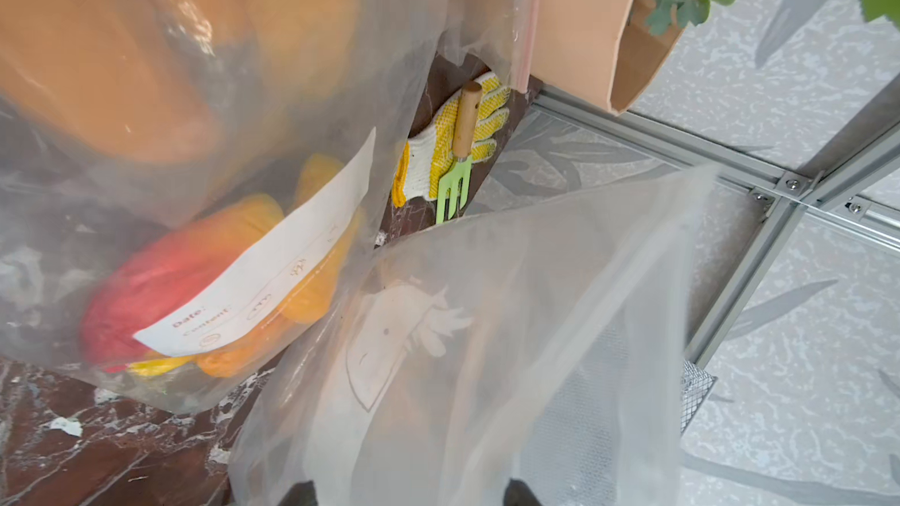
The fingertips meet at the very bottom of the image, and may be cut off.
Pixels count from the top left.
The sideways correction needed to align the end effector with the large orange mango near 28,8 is 11.9 cm to the left.
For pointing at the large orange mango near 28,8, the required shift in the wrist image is up.
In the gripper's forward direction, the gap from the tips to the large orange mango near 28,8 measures 8.3 cm.
